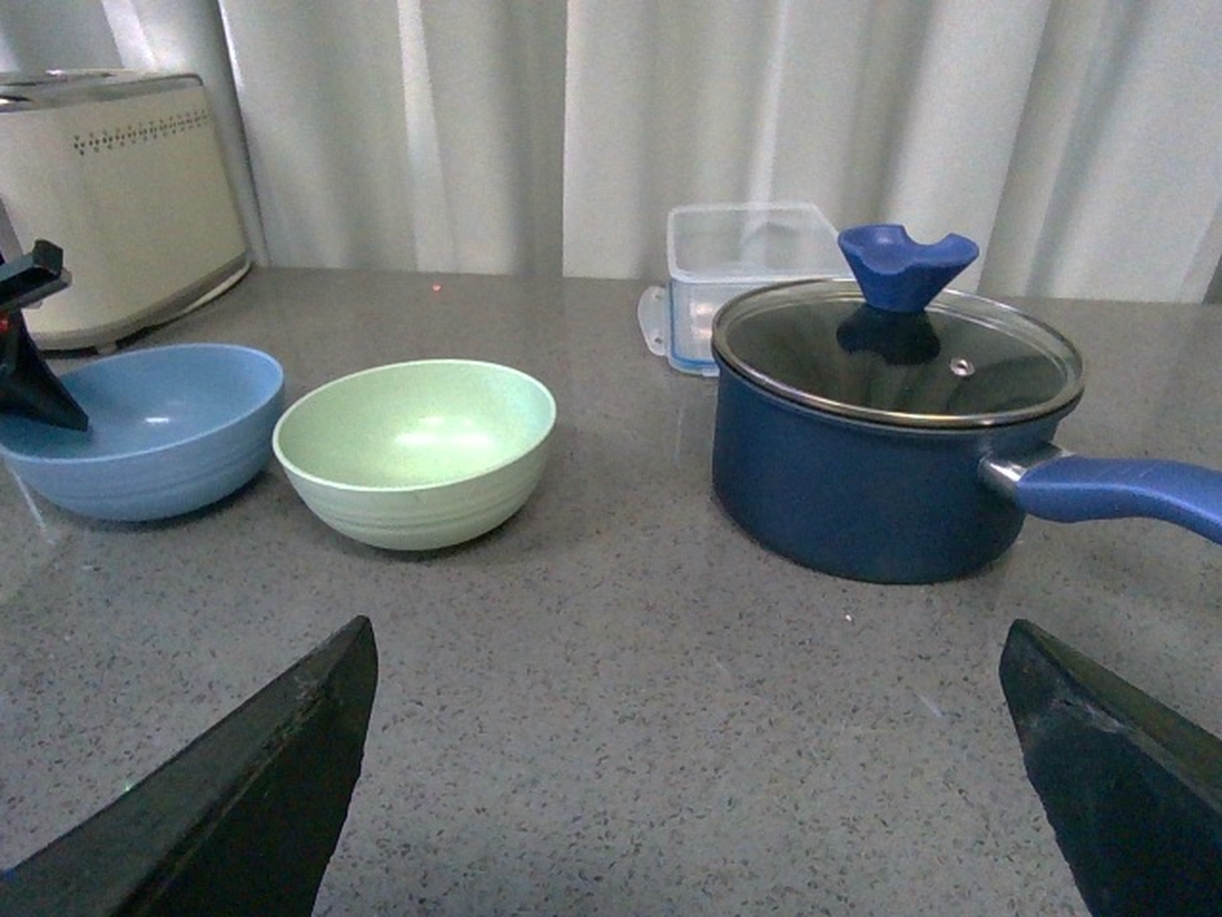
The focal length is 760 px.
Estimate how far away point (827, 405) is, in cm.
30.0
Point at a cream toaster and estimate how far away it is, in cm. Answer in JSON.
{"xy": [115, 201], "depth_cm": 55.5}
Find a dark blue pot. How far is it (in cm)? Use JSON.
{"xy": [888, 449], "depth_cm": 29.9}
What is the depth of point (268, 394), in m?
0.383
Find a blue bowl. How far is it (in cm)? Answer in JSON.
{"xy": [144, 430], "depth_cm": 42.9}
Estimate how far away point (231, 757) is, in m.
0.072
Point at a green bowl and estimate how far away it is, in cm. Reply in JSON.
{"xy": [415, 449], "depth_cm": 41.7}
